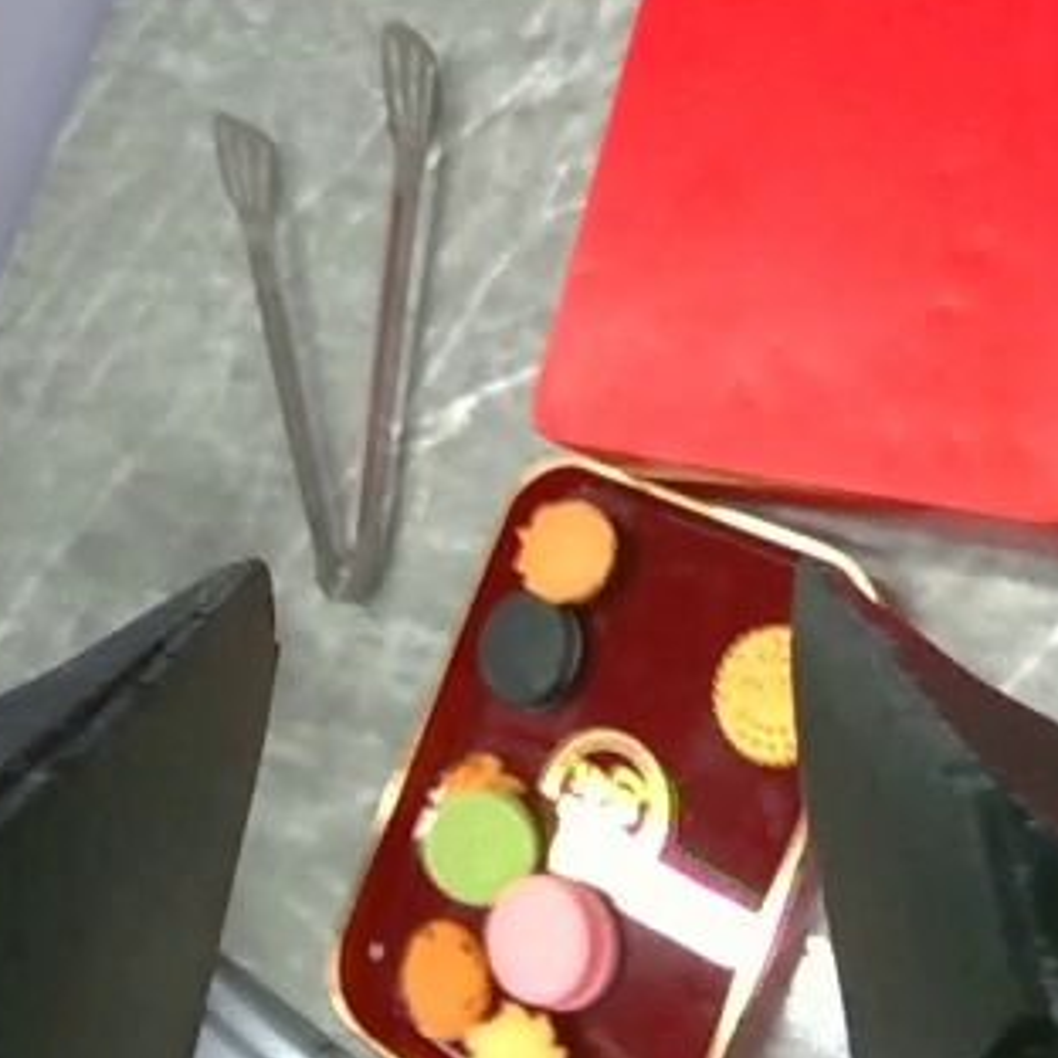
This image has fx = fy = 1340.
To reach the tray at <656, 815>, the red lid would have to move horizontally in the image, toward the left.
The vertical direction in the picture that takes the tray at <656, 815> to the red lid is up.
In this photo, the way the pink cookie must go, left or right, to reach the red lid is right.
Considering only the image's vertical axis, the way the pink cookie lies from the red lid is down.
